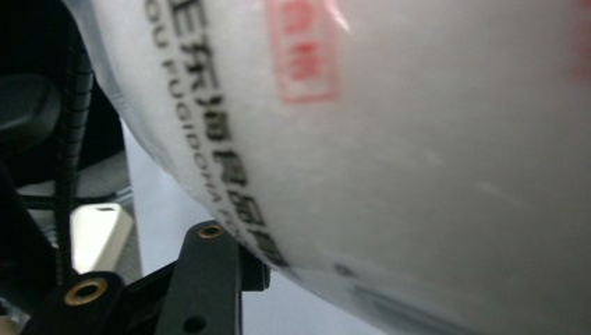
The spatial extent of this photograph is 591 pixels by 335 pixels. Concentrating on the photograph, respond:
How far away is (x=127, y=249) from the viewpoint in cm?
109.4

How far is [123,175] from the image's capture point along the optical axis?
1.264 m

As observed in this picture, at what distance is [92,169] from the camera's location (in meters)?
1.307

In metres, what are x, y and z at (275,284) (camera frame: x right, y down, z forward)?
(-0.012, 0.069, 0.178)

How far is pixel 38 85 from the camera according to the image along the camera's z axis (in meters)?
0.218

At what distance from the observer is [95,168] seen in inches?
51.32

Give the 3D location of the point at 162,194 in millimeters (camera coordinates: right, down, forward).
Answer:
(-107, 22, 245)

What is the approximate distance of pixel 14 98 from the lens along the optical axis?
0.200 m

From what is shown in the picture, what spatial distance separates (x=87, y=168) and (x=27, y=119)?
1358 millimetres

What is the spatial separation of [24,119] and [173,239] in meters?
0.118

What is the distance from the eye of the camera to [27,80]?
0.220 meters

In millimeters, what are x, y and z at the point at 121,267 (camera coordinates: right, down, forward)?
(-602, 348, 1047)

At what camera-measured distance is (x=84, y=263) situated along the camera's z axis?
95.7cm

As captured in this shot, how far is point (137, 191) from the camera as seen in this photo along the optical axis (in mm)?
254
